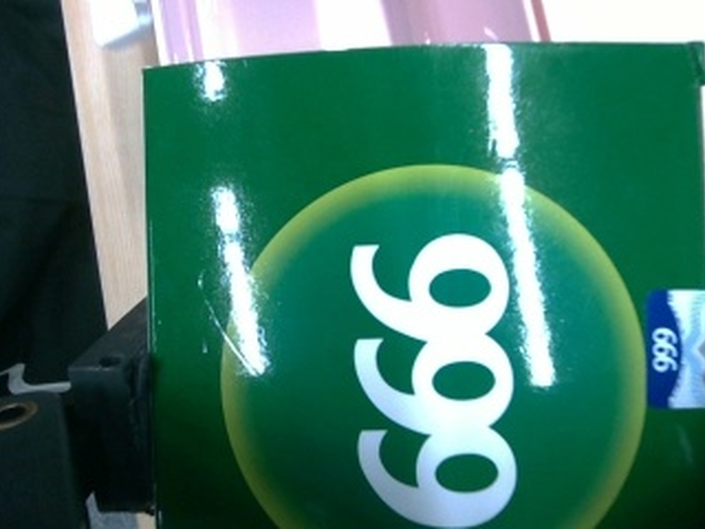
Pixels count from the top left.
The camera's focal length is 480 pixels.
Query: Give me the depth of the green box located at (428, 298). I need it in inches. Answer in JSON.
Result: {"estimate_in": 2.6}
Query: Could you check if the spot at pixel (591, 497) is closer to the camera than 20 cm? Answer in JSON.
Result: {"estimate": true}
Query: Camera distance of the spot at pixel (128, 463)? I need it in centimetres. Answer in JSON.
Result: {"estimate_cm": 6.9}
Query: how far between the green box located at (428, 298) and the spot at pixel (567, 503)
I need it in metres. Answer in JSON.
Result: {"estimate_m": 0.035}
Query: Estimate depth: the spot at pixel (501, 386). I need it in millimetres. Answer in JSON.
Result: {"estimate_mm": 66}
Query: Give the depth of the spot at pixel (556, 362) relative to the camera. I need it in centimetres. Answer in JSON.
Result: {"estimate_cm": 6.6}
